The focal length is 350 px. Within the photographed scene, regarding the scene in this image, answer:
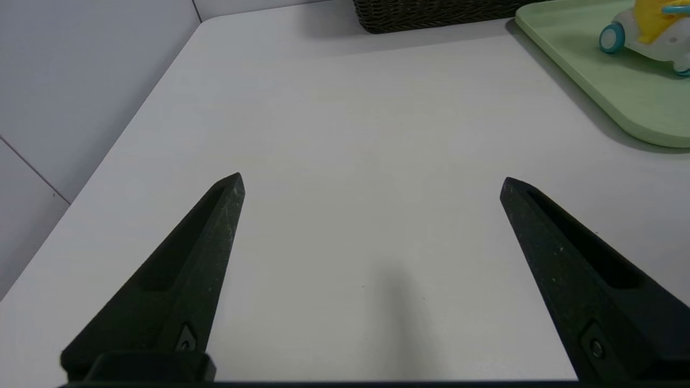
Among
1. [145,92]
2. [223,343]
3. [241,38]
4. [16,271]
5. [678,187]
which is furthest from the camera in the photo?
[241,38]

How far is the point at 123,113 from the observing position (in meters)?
0.374

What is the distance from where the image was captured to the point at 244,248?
0.228 metres

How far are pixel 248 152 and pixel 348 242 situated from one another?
13.5 centimetres

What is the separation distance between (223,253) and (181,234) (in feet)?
0.056

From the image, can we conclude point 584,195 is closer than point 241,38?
Yes

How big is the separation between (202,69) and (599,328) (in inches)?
18.41

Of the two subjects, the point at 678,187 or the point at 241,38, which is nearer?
the point at 678,187

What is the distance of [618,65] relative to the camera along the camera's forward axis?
318mm

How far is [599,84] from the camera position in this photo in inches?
11.83

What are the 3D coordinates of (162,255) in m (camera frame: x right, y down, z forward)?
(-0.043, 0.014, 0.082)

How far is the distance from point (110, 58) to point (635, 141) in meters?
0.482

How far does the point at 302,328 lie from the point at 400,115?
20.2 cm

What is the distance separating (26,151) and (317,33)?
13.57 inches

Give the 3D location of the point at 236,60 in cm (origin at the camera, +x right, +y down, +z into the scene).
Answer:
(-13.6, -17.2, 43.9)

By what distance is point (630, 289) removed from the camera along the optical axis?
7.5 centimetres

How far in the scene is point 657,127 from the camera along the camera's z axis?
0.254 m

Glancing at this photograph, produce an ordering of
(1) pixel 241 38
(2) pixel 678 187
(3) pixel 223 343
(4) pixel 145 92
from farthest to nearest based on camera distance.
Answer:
(1) pixel 241 38 > (4) pixel 145 92 > (2) pixel 678 187 > (3) pixel 223 343

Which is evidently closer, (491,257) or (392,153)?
(491,257)

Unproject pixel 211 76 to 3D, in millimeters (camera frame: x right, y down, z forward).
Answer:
(-160, -143, 416)

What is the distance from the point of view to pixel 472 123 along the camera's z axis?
0.946ft

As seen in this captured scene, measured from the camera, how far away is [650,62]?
31.4 centimetres

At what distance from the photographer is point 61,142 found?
295 mm
